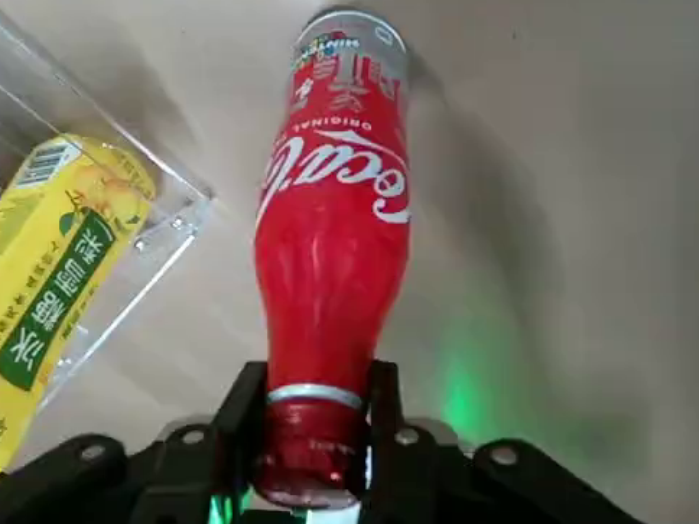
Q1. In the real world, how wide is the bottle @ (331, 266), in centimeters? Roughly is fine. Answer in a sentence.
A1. Edge to edge, the bottle @ (331, 266) spans 4 cm.

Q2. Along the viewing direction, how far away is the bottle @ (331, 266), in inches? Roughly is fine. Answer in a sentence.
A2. From where the picture was taken, the bottle @ (331, 266) is about 6 in away.

